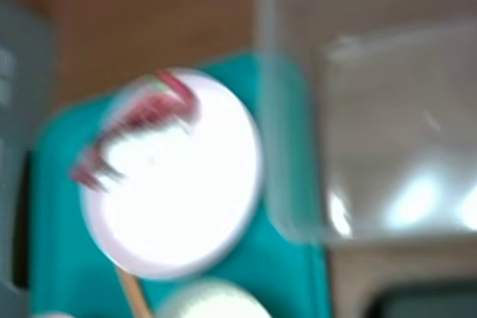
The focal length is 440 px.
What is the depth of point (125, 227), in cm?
41.8
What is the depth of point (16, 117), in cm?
46.5
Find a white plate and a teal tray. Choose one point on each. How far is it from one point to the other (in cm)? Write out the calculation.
White plate: pixel (167, 220), depth ≈ 40.4 cm
Teal tray: pixel (276, 268), depth ≈ 36.1 cm
Offset in the image plane ≈ 10.5 cm
Depth offset = 40.4 - 36.1 = 4.3 cm
Total distance = sqrt(offset in the image plane^2 + depth offset^2) = sqrt(10.5^2 + 4.3^2) = 11.3 cm
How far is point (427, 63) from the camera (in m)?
0.338
